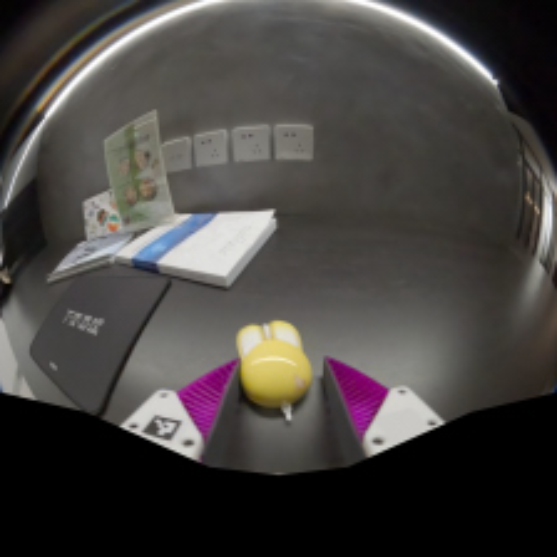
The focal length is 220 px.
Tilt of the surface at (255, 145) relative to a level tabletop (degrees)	89
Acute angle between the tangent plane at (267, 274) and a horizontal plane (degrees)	0
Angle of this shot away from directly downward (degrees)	54
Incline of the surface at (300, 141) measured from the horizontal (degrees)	88
